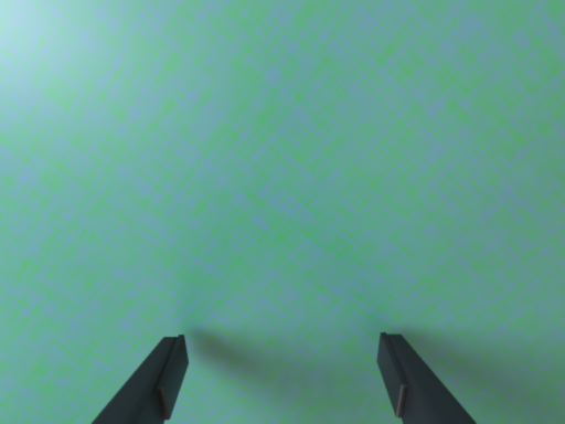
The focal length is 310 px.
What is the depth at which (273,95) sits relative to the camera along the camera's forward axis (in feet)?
0.28

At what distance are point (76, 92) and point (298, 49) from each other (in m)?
0.06

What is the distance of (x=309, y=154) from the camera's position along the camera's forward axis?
3.59 inches

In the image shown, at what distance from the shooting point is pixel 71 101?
3.42 inches

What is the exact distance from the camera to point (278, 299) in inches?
4.34

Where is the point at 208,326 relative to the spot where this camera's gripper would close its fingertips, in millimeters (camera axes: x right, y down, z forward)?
(-27, -6, 3)

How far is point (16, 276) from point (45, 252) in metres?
0.02

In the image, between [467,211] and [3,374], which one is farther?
[3,374]

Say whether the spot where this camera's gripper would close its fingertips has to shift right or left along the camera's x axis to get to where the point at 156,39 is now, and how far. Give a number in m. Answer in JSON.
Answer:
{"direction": "left", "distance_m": 0.033}

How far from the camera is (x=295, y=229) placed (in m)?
0.10

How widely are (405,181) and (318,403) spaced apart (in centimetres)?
9.7

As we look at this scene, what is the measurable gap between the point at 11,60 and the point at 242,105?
0.203 ft

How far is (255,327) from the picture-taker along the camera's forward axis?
0.376 feet

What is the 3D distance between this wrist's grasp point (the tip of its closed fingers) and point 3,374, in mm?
113

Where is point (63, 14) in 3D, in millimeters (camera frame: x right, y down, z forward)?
(-55, -50, 79)

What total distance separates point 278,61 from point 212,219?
50 mm

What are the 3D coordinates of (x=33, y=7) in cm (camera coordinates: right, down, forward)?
(-6.3, -5.1, 7.9)

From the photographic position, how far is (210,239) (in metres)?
0.10

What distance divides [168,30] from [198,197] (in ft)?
0.15

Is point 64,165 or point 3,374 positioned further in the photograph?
point 3,374

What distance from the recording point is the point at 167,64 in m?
0.08

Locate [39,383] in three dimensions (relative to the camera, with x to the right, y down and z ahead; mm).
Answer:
(-98, 69, 127)

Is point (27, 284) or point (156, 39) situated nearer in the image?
point (156, 39)

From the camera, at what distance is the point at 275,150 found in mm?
91
